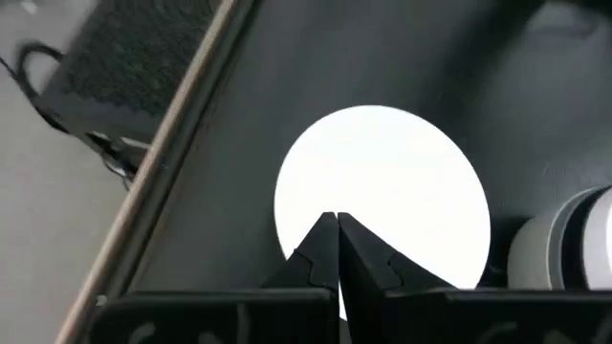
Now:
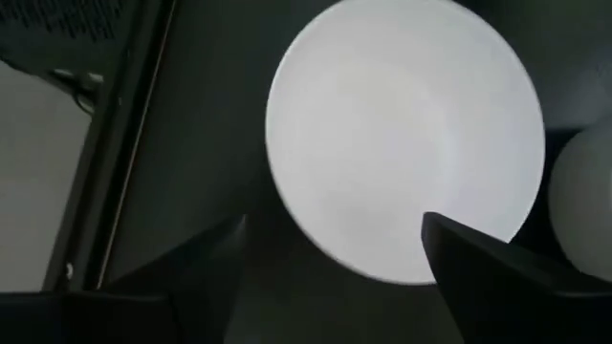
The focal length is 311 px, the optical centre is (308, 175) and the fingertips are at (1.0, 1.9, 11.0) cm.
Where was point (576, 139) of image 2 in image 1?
[528, 223]
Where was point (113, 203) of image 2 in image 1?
[138, 259]
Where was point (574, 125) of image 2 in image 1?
[528, 212]
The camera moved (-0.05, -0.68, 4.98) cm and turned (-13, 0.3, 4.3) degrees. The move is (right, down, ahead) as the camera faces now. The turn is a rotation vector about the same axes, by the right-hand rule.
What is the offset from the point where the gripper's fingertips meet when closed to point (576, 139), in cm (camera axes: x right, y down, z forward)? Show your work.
In image 1: (528, 223)
Lens distortion: small
With the camera's turn undone = (528, 223) rotated by (13, -0.3, -4.3) degrees = (525, 136)
Shift in x = 525 - 576 = -51 px
Pixels from centre = 525 - 308 = 217 px
Depth = (focal length * move right - pixels from centre * move ahead) / shift = (311 * (-0.05) - 217 * 4.98) / (-51) = (-15.55 - 1080.66) / (-51) = -1096.21 / (-51) = 21.5 cm
Right of the camera ≈ 18.8 cm
Down from the camera ≈ -2.5 cm
Offset = (right, down, depth) - fingertips = (18.8, -2.5, 21.5) - (1.0, 1.9, 11.0) = (17.8, -4.4, 10.5) cm
Is that point where the fingertips would close? no
